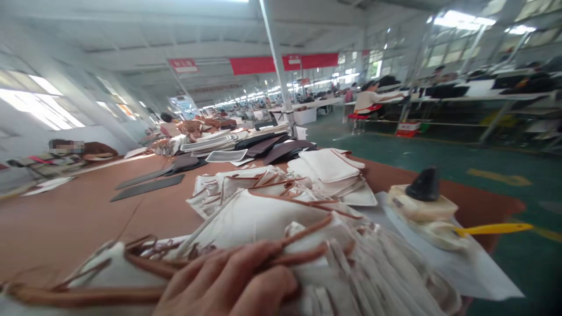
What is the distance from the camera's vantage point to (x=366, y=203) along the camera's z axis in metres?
0.496

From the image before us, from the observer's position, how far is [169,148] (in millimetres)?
1624

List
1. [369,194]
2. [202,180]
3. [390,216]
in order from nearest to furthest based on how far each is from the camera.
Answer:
[390,216], [369,194], [202,180]

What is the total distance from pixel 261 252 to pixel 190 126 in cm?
188.6

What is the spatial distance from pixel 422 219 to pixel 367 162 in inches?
20.60

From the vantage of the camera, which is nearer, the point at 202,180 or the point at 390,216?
the point at 390,216

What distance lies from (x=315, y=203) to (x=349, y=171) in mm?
393

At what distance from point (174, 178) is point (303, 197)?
113.8cm

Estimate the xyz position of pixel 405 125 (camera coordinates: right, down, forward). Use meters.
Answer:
(2.405, -0.897, 2.699)

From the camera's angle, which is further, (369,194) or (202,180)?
(202,180)

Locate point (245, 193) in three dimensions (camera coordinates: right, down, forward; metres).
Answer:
(-0.080, 0.098, 0.299)

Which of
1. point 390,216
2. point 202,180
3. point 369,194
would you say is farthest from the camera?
point 202,180

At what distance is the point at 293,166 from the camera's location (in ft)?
2.269

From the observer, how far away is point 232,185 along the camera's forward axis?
571 millimetres

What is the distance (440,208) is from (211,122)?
2.035 metres

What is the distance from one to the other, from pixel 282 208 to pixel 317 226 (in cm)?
8.9

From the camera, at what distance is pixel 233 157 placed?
1.177 metres

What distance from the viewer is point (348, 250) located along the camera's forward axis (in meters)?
0.136

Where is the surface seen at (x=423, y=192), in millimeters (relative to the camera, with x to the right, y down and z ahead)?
(378, 116, 370)

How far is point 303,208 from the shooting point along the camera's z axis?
234mm

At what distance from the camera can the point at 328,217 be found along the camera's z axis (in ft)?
0.575

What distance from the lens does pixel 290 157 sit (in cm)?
99.8
